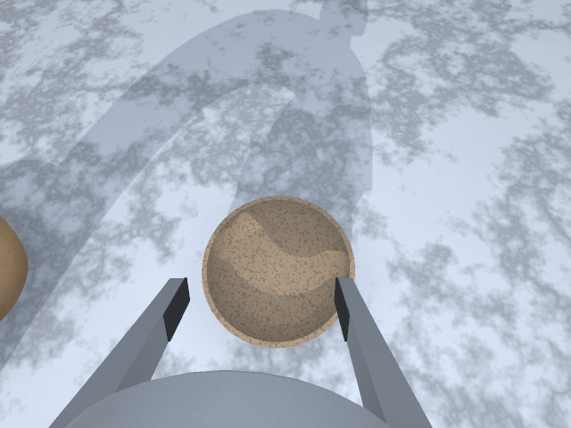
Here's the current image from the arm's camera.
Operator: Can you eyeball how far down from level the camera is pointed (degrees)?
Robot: 66
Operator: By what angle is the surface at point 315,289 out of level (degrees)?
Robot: 0
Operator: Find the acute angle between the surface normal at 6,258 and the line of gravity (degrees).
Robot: 80
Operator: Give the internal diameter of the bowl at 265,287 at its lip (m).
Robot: 0.085
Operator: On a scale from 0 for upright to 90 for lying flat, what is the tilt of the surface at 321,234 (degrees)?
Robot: 39
